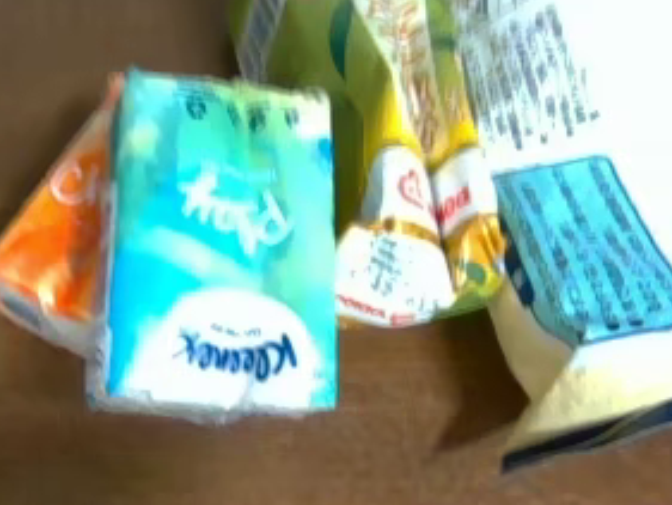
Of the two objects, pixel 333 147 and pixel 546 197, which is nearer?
pixel 333 147

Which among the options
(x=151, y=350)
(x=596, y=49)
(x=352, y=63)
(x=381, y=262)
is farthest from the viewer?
(x=596, y=49)

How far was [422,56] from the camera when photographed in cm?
20.2

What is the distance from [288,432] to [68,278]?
0.07 m

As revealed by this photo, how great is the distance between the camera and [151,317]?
0.516 feet

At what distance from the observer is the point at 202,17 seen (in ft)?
0.90

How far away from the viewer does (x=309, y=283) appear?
0.17 meters

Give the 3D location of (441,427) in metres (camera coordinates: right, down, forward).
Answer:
(0.026, 0.046, 0.210)

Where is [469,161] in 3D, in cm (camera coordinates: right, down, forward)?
(2.9, -2.0, 18.7)

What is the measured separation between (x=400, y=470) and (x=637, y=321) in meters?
0.06

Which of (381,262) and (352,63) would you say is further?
(352,63)

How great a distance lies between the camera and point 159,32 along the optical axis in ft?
0.88

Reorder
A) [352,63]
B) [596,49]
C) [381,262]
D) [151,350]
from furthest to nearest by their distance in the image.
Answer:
[596,49] → [352,63] → [381,262] → [151,350]

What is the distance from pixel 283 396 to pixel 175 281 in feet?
0.11

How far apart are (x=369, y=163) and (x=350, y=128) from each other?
1.4 centimetres

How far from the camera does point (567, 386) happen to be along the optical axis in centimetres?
18.7

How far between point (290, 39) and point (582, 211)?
0.09 meters

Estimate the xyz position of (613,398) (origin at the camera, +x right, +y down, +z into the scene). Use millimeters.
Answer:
(59, 32, 183)

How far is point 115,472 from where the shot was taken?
0.18 metres

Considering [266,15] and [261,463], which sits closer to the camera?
[261,463]

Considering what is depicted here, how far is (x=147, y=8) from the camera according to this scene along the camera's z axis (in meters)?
0.27

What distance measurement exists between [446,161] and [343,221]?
0.088 feet

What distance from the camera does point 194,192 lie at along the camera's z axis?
0.550 feet
